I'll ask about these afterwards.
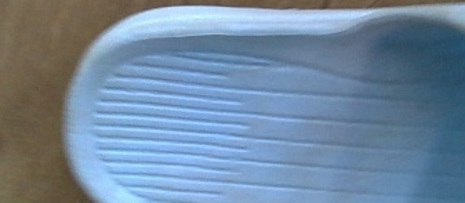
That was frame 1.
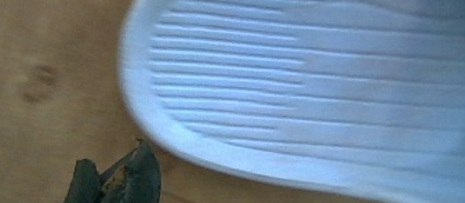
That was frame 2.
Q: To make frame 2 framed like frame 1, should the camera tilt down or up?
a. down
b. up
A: b
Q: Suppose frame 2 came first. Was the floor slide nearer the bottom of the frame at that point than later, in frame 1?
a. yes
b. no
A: b
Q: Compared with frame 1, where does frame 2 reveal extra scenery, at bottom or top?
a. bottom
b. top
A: a
